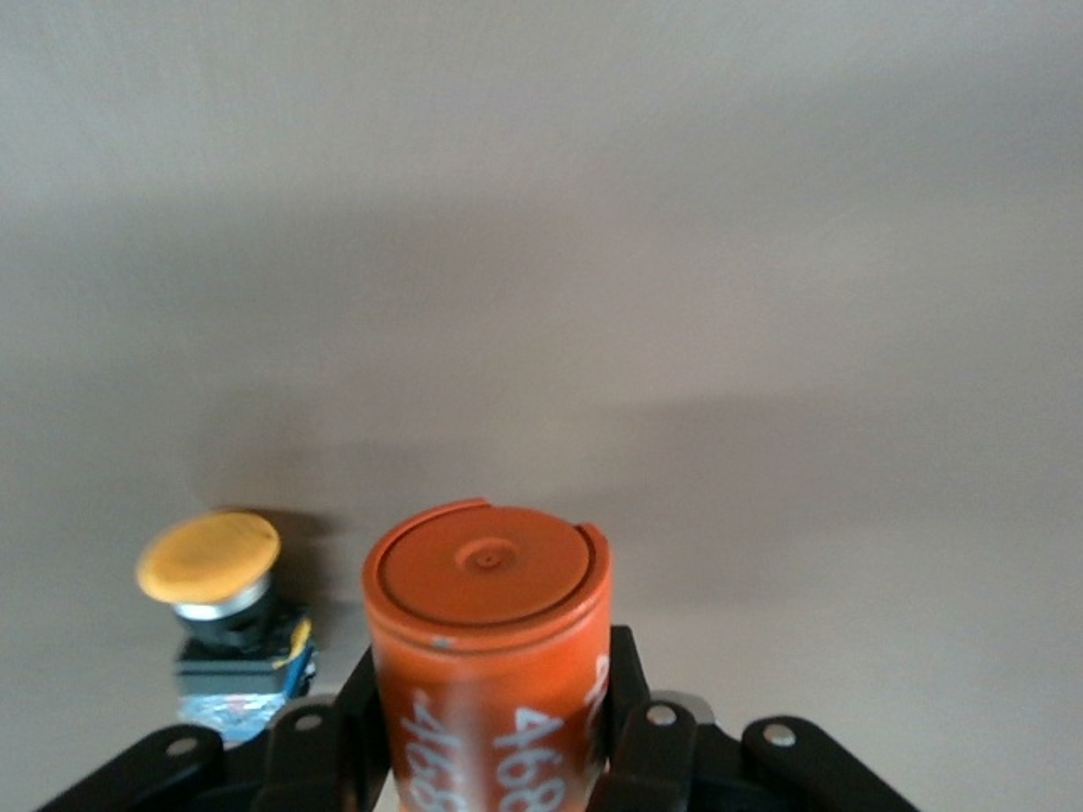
### Can I get the width of the yellow-capped button?
The width of the yellow-capped button is 4.1 centimetres.

### I'd like to know which is nearer the camera: the yellow-capped button or the orange cylinder.
In the comparison between the yellow-capped button and the orange cylinder, the closer to the camera is the orange cylinder.

### Distance, the yellow-capped button seen at [212, 557] to the orange cylinder seen at [486, 599]?
The real-world distance between the yellow-capped button seen at [212, 557] and the orange cylinder seen at [486, 599] is approximately 13.3 centimetres.

